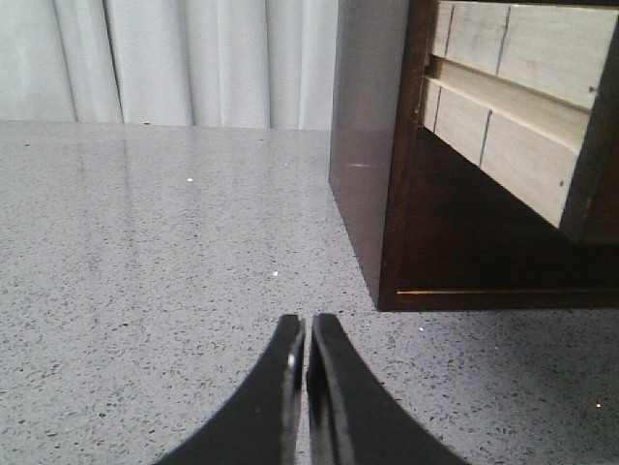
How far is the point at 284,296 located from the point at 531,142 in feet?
0.623

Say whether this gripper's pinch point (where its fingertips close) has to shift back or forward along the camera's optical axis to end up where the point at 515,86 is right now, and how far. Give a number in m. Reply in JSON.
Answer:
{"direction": "forward", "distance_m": 0.050}

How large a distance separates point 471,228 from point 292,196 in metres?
0.230

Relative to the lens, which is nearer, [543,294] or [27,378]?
[27,378]

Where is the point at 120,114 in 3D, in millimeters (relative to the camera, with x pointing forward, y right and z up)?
(731, -289, 149)

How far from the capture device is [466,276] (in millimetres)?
289

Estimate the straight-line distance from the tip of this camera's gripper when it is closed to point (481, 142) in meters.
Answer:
0.118

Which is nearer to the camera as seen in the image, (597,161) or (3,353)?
(597,161)

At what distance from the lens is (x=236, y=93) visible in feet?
2.377

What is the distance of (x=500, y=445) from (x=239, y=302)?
0.162m

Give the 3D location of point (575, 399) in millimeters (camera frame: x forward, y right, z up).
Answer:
(232, 128, -90)

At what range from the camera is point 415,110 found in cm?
24.8

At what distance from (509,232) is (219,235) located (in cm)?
21.8

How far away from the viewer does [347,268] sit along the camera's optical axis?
0.344 m

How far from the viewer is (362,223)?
0.337m

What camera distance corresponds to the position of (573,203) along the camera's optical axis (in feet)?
0.447

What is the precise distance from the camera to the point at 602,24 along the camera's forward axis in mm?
124

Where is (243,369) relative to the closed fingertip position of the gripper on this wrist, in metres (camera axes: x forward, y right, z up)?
(0.127, -0.034, -0.046)

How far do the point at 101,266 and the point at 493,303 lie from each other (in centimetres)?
26.3

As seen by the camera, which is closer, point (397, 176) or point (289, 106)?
point (397, 176)

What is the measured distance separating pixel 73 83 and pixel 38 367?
0.583 meters

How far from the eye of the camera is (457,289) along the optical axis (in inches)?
11.52

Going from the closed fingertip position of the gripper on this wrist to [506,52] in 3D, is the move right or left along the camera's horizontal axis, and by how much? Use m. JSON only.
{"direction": "right", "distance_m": 0.070}

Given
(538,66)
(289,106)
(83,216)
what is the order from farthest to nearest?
(289,106) → (83,216) → (538,66)

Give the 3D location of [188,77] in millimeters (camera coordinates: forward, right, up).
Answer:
(711, -181, 202)

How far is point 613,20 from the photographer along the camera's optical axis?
120mm

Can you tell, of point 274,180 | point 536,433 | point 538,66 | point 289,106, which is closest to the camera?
point 538,66
